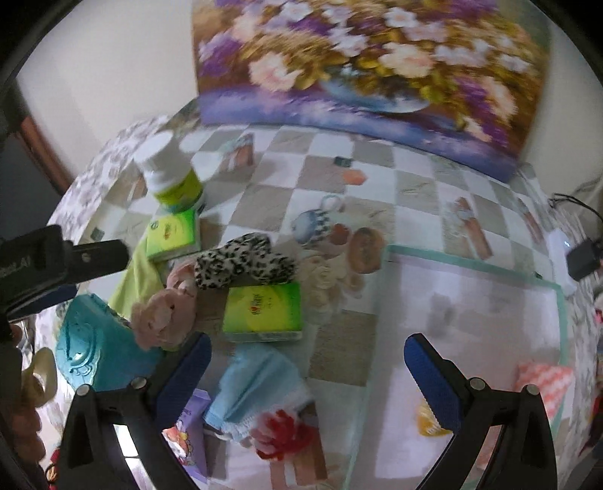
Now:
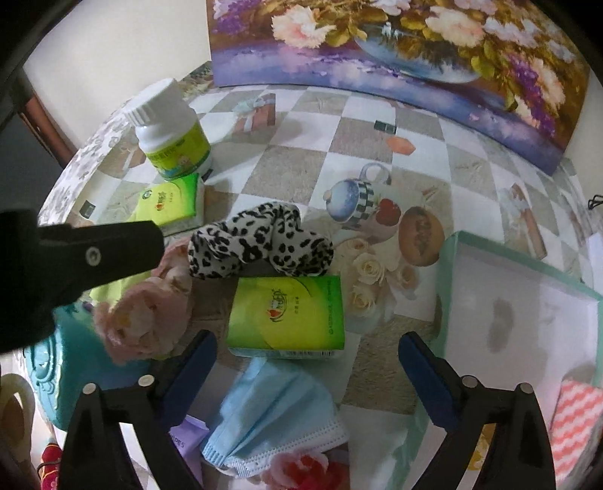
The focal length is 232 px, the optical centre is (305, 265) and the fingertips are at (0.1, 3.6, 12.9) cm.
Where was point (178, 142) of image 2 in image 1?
[179, 185]
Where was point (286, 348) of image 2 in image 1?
[264, 331]
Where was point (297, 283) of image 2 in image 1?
[270, 289]
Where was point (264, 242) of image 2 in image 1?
[246, 261]
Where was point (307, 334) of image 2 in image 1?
[276, 321]
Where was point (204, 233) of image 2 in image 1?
[206, 256]
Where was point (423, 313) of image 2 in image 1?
[367, 308]
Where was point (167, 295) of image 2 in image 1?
[181, 299]
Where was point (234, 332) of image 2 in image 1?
[228, 323]
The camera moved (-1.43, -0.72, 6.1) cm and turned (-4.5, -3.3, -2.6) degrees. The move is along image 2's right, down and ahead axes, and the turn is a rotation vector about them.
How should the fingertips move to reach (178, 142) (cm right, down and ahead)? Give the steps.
Same point in image 1: (179, 185)
Lens distortion: too large to triangulate
Estimated depth ≈ 15.1 cm
Right of the camera ≈ -10.6 cm
Down from the camera ≈ -10.2 cm
Offset = (right, down, depth) − fingertips = (-10.6, -10.2, 15.1) − (0.1, 3.6, 12.9) = (-10.7, -13.8, 2.2) cm
If I closed now, would that point be between the fingertips? no
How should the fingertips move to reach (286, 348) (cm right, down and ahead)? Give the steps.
Same point in image 1: (264, 331)
Lens distortion: small
Corrected for the turn = (264, 331) rotated by (4.5, 3.3, 2.6) degrees = (276, 310)
Disparity in y = 310 − 348 = -38 px
Pixels from centre = 310 − 265 = 45 px
Depth = (focal length × move down − pixels from centre × move ahead) ÷ disparity = (232 × (-0.72) − 45 × 6.1) ÷ (-38) = (-167.04 − 274.5) ÷ (-38) = -441.54 ÷ (-38) = 11.6 cm
Right of the camera ≈ -1.0 cm
Down from the camera ≈ 4.4 cm
Offset = (right, down, depth) − fingertips = (-1.0, 4.4, 11.6) − (0.1, 3.6, 12.9) = (-1.1, 0.8, -1.3) cm
If I closed now, would that point be between the fingertips? yes
